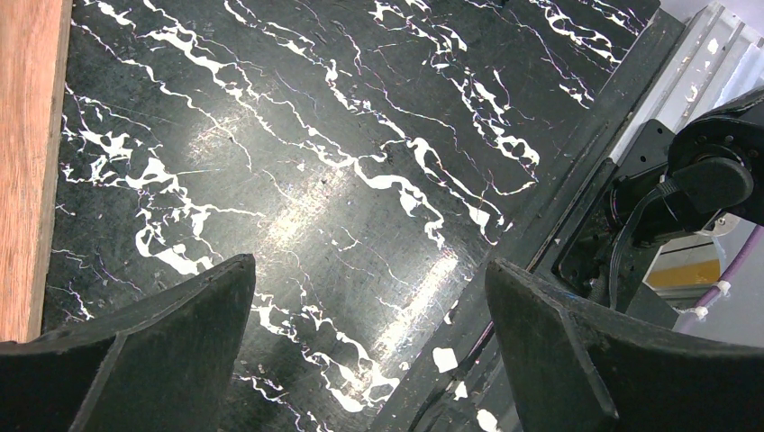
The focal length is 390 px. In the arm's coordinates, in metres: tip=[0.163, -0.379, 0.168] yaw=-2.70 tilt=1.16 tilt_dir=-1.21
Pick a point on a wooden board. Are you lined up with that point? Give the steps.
Wooden board: at (32, 18)
Spot straight below the gripper: (333, 297)
Gap right in the image ≈ -0.230 m
Gap up in the image ≈ 0.198 m
Image right, in the arm's axes = (cos(yaw), sin(yaw)) = (cos(-2.70), sin(-2.70)) = (-0.904, -0.427)
Image up, in the arm's axes = (-sin(yaw), cos(yaw)) = (0.427, -0.904)
Move = gap right · image right + gap up · image up = -0.230 · (-0.904, -0.427) + 0.198 · (0.427, -0.904) = (0.292, -0.081) m
Goal = tip + move = (0.163, -0.379) + (0.292, -0.081) = (0.455, -0.460) m
Length of the move = √(0.292² + (-0.081)²) = 0.303 m
Lined up (within 0.02 m)? 0.303 ≥ 0.02, so no
